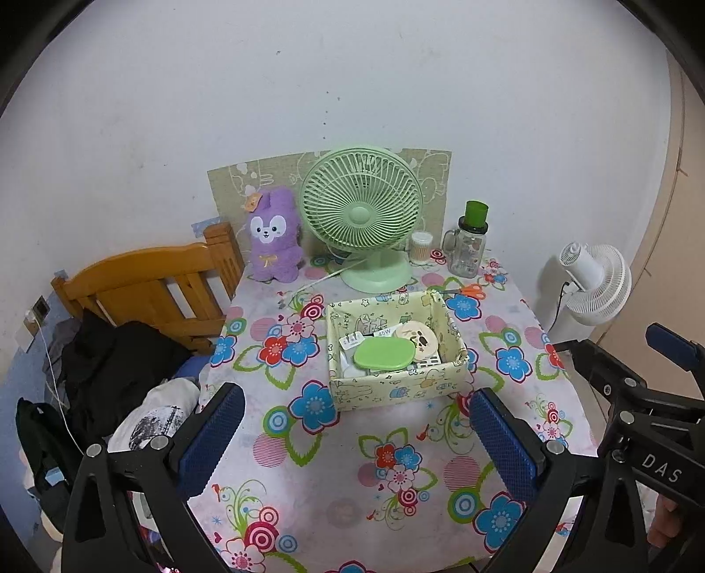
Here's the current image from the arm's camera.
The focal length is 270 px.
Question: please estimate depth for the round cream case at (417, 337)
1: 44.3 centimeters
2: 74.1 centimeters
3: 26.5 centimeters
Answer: 1

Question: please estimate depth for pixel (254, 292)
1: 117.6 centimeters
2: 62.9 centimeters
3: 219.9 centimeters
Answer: 2

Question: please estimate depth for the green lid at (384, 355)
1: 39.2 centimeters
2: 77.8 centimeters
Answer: 1

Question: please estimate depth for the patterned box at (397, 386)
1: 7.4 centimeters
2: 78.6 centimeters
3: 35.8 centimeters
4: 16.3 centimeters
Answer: 3

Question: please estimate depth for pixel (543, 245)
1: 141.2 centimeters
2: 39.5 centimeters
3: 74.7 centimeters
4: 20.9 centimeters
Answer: 3

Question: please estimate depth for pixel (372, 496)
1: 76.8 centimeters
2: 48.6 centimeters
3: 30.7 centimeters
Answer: 3

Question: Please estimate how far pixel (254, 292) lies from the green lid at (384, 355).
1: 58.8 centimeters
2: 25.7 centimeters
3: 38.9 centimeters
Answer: 3

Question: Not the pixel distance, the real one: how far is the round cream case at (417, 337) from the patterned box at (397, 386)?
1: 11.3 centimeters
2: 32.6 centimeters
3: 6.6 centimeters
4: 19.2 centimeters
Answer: 1

